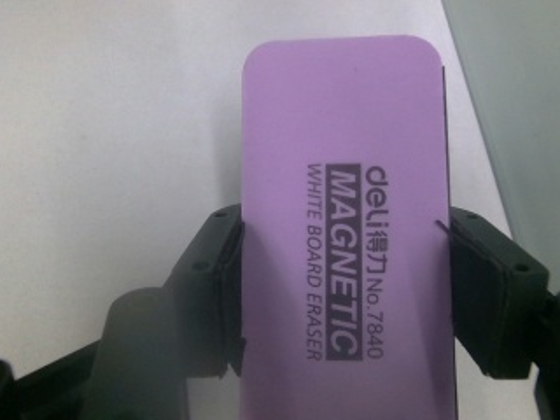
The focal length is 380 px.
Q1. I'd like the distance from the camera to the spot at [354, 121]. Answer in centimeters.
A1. It's roughly 8.2 centimeters from the lens.

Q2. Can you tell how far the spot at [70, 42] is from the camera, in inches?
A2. 5.8 inches from the camera.

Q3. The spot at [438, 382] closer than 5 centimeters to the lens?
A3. No.

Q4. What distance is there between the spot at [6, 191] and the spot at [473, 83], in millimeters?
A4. About 174 millimeters.

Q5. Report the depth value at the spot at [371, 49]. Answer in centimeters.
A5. 8.3 centimeters or so.

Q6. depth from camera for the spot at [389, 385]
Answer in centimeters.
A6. 7.6 centimeters or so.

